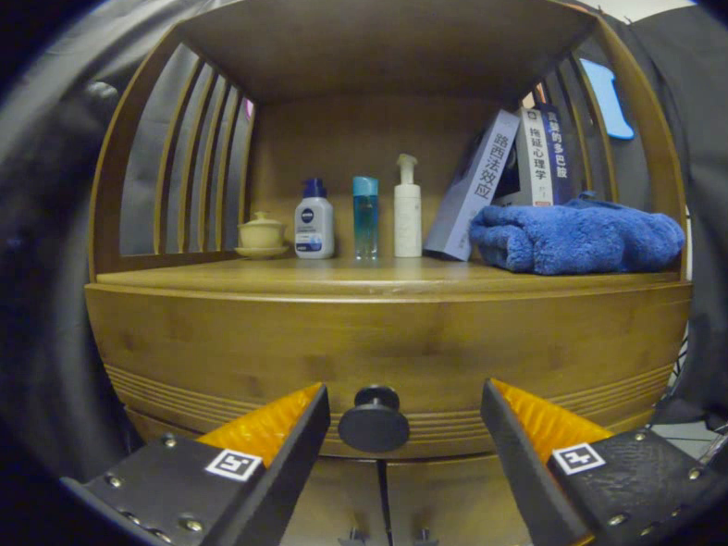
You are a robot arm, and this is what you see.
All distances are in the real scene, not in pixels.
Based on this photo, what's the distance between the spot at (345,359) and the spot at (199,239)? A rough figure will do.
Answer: Approx. 34 cm
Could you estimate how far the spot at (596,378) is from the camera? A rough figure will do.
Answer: Approx. 16 cm
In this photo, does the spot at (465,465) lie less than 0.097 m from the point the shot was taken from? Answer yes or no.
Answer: No
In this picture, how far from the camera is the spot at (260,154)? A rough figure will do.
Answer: Approx. 53 cm
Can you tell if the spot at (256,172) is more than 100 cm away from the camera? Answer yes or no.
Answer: No
